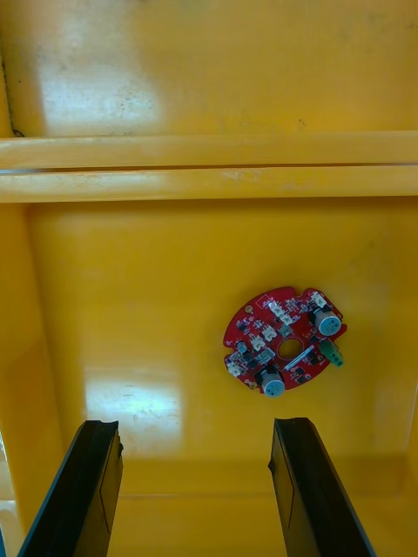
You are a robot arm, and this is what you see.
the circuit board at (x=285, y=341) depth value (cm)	26.1
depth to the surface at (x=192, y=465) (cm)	29.9
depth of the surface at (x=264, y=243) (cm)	24.6
